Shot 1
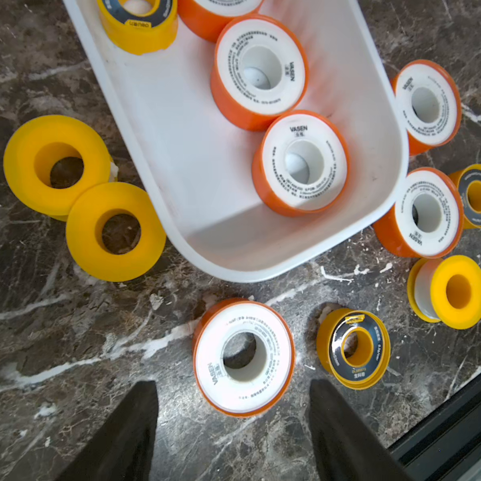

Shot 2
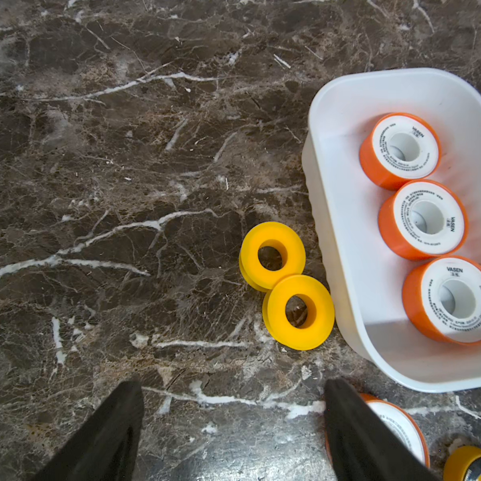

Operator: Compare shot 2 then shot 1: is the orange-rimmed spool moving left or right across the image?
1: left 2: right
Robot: 1
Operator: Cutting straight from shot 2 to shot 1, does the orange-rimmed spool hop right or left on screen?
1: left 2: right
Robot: 1
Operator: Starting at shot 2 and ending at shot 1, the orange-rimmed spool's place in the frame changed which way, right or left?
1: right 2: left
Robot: 2
